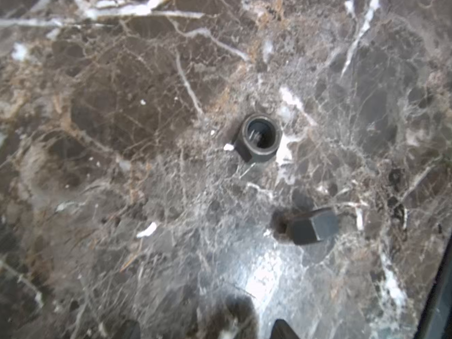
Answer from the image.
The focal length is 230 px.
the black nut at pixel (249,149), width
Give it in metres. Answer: 0.021 m
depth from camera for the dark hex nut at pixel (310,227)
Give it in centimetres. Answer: 10.2 cm
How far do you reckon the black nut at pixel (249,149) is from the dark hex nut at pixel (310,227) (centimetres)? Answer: 4.4 cm
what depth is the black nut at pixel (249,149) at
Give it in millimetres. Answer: 111 mm
